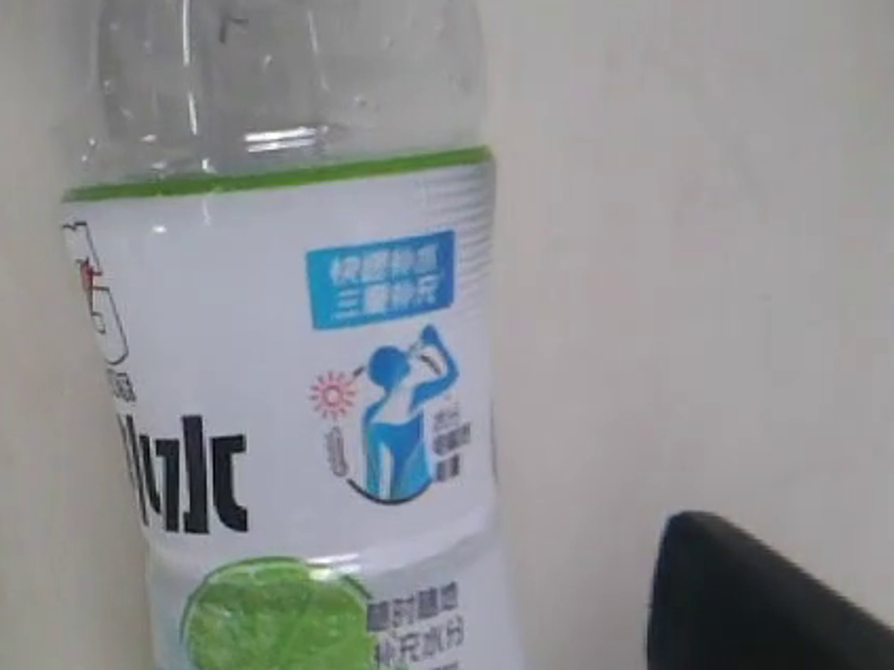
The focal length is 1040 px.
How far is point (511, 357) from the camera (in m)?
0.229
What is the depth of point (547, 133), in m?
0.227
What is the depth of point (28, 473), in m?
0.201
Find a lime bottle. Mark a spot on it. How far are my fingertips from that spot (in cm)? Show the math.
Where the fingertips would meet: at (309, 590), depth ~ 12.0 cm
Lime bottle: at (292, 424), depth ~ 13.7 cm
Ahead = object depth - fingertip depth = 13.7 - 12.0 = 1.7 cm
Right of the fingertips ~ -0.2 cm
Down from the fingertips ~ -1.7 cm
Distance = sqrt(ahead**2 + right**2 + down**2) = sqrt(1.7**2 + (-0.2)**2 + (-1.7)**2) = 2.4 cm
